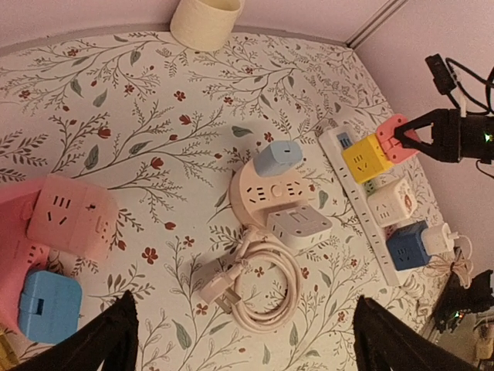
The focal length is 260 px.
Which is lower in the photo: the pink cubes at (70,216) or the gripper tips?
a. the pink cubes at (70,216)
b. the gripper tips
b
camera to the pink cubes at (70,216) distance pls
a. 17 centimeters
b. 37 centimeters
a
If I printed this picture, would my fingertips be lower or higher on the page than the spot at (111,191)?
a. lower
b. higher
a
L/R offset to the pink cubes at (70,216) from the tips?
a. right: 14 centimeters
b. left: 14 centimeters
b
